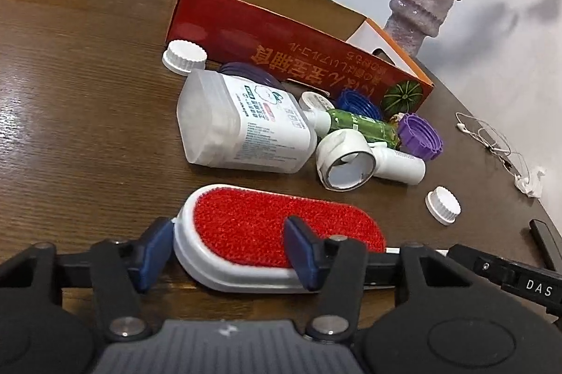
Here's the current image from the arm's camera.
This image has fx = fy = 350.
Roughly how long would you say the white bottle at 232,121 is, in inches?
3.9 inches
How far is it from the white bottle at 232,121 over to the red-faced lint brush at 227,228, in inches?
2.7 inches
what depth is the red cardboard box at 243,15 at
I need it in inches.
12.5 inches
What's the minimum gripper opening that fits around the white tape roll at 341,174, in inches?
1.7 inches
